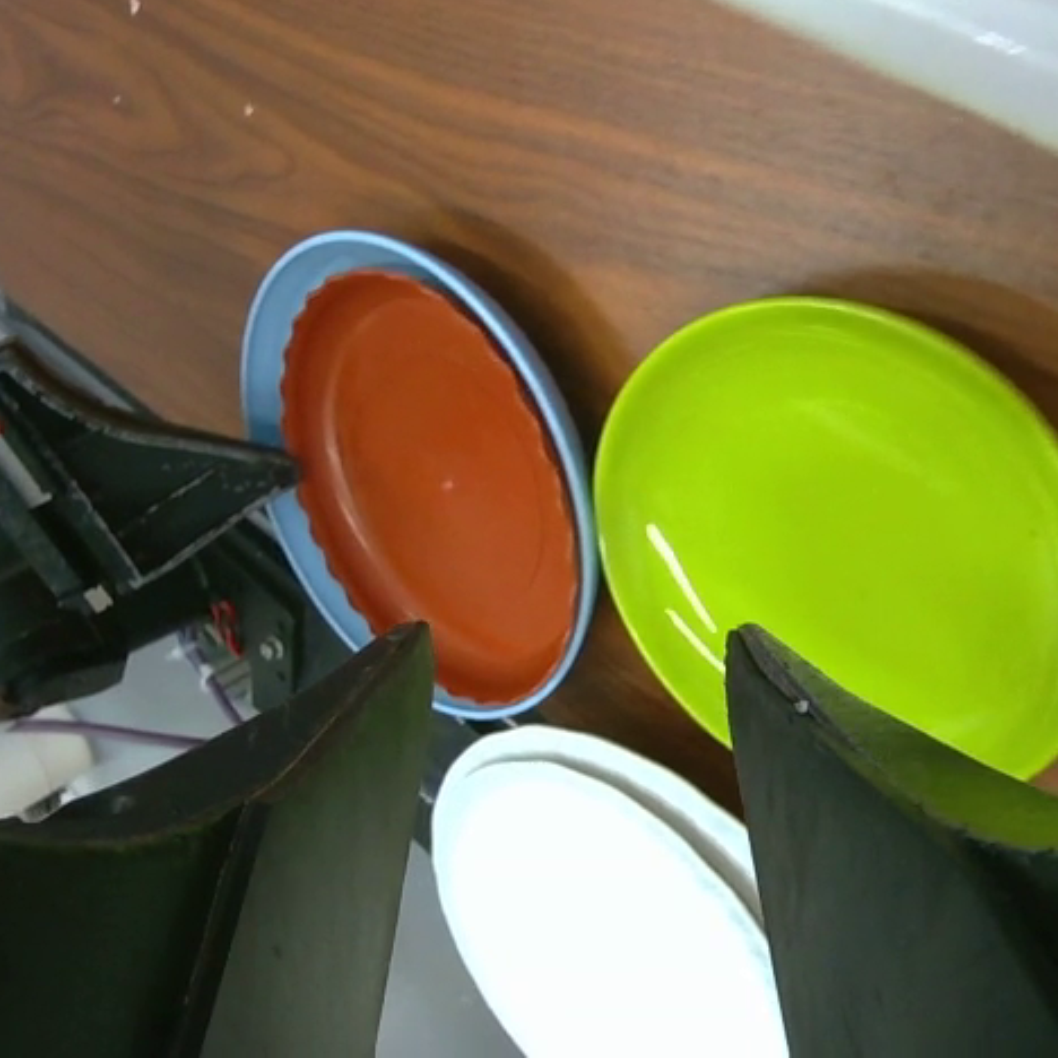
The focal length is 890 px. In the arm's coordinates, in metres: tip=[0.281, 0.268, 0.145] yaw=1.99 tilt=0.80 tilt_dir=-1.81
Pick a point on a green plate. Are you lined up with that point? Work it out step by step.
Green plate: at (819, 475)
Spot straight below the gripper: (872, 451)
Offset right in the image: about -0.014 m
Offset up in the image: about -0.010 m
Image right, in the arm's axes = (cos(yaw), sin(yaw)) = (cos(1.99), sin(1.99)) = (-0.407, 0.913)
Image up, in the arm's axes = (-sin(yaw), cos(yaw)) = (-0.913, -0.407)
Move = offset right * image right + offset up * image up = -0.014 * (-0.407, 0.913) + (-0.010) * (-0.913, -0.407) = (0.015, -0.009) m
Goal = tip + move = (0.281, 0.268) + (0.015, -0.009) = (0.296, 0.259) m
Distance to move = sqrt(0.015^2 + (-0.009)^2) = 0.017 m
Lined up (within 0.02 m)? 0.017 < 0.02, so yes
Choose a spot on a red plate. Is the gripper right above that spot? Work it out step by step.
Red plate: at (432, 491)
Spot straight below the gripper: (872, 451)
Offset right in the image: about -0.183 m
Offset up in the image: about -0.057 m
Image right, in the arm's axes = (cos(yaw), sin(yaw)) = (cos(1.99), sin(1.99)) = (-0.407, 0.913)
Image up, in the arm's axes = (-sin(yaw), cos(yaw)) = (-0.913, -0.407)
Move = offset right * image right + offset up * image up = -0.183 * (-0.407, 0.913) + (-0.057) * (-0.913, -0.407) = (0.127, -0.144) m
Goal = tip + move = (0.281, 0.268) + (0.127, -0.144) = (0.408, 0.124) m
Distance to move = sqrt(0.127^2 + (-0.144)^2) = 0.192 m
Lined up (within 0.02 m)? 0.192 >= 0.02, so no
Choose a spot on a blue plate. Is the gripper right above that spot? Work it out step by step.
Blue plate: at (335, 254)
Spot straight below the gripper: (872, 451)
Offset right in the image: about -0.196 m
Offset up in the image: about 0.038 m
Image right, in the arm's axes = (cos(yaw), sin(yaw)) = (cos(1.99), sin(1.99)) = (-0.407, 0.913)
Image up, in the arm's axes = (-sin(yaw), cos(yaw)) = (-0.913, -0.407)
Move = offset right * image right + offset up * image up = -0.196 * (-0.407, 0.913) + 0.038 * (-0.913, -0.407) = (0.045, -0.194) m
Goal = tip + move = (0.281, 0.268) + (0.045, -0.194) = (0.326, 0.074) m
Distance to move = sqrt(0.045^2 + (-0.194)^2) = 0.199 m
Lined up (within 0.02 m)? 0.199 >= 0.02, so no
